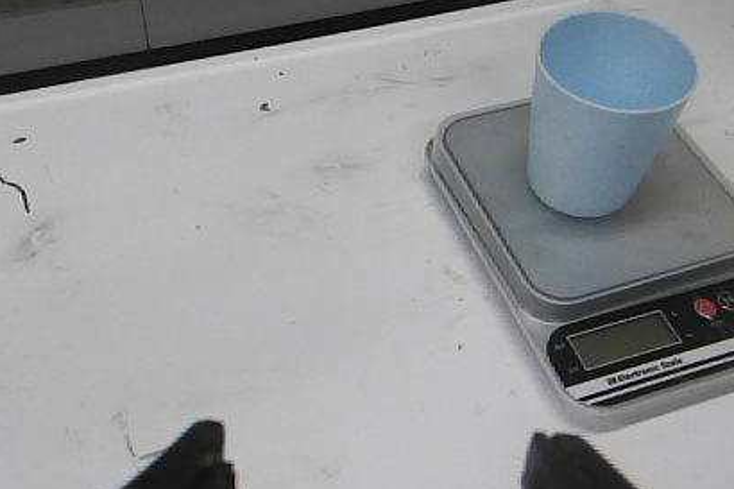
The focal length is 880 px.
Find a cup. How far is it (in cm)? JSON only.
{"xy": [616, 76], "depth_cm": 44.7}
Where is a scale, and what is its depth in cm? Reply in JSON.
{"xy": [652, 308], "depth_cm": 44.6}
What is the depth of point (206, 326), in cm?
45.0
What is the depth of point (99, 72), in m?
0.585
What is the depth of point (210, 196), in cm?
50.9
